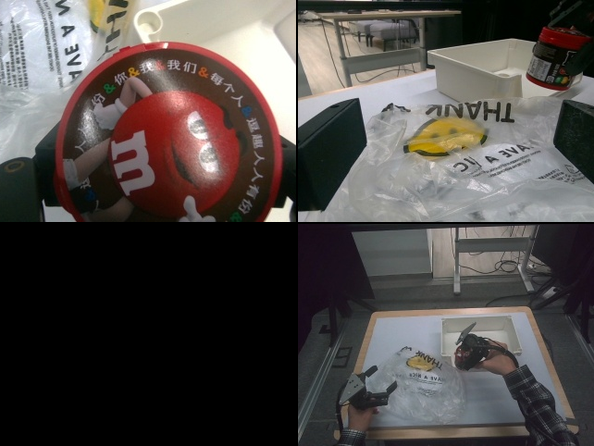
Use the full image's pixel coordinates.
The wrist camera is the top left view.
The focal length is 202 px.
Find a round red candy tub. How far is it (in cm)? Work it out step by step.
Position in the image: (168, 134)
Opposite edges: (58, 131), (277, 131)
Span in pixels = 277 − 58 = 219 px
Physical span ≈ 5.9 cm
Distance = focal length × physical span / span in pixels = 202 × 5.9 / 219 = 5.4 cm
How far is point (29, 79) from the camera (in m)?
0.20
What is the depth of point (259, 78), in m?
0.21
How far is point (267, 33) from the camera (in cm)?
22.7
